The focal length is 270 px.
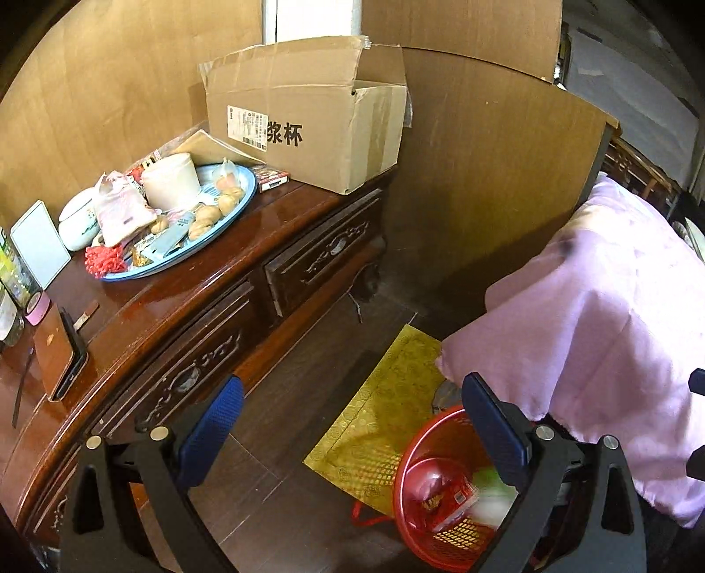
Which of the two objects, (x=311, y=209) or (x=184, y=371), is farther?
(x=311, y=209)

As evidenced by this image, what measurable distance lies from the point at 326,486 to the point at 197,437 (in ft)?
1.845

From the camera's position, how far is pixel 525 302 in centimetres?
25.5

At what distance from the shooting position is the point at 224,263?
1.007ft

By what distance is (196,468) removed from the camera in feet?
0.201

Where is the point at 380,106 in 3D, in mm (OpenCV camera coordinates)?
(43, -305, 350)

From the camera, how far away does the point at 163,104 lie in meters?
0.383

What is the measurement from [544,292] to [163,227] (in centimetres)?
49.3

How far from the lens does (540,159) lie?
0.374 meters

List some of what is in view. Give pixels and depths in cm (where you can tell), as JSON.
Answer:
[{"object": "dark wooden dresser", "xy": [176, 318], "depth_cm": 26.2}, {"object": "cardboard box", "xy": [309, 115], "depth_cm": 34.0}, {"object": "carton", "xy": [491, 498]}, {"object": "yellow mat", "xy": [379, 423], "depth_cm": 44.4}, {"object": "wooden panel", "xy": [485, 176], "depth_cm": 47.4}, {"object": "red wrapper", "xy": [445, 498], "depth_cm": 33.2}]

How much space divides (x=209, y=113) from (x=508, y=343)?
2.309 ft

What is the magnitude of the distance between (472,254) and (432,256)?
0.379 feet

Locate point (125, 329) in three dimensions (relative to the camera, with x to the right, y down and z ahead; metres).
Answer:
(-0.269, 0.035, 0.234)

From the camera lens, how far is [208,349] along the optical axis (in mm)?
331

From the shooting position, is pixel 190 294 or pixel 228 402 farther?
pixel 190 294

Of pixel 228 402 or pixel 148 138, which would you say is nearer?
pixel 228 402

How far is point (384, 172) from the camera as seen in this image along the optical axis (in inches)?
19.19

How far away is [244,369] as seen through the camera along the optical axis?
0.431m
